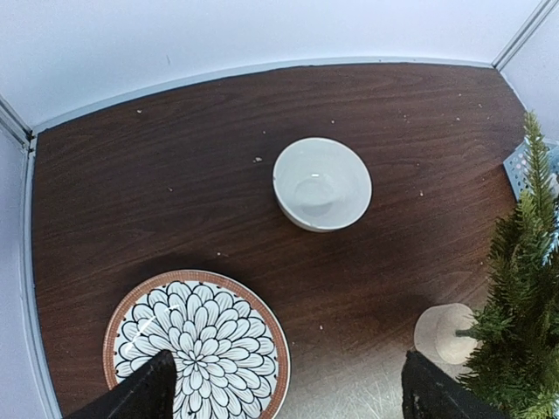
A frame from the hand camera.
forward reach from the gripper tips to the white bowl seen at (323, 187)	30.3 centimeters
side offset from the fingertips to the plate seen at (224, 336)	left by 7.4 centimeters
the white bowl seen at (323, 187) left or right of hand	right
the plate seen at (224, 336) along-axis offset from the jaw tips	16.3 centimeters
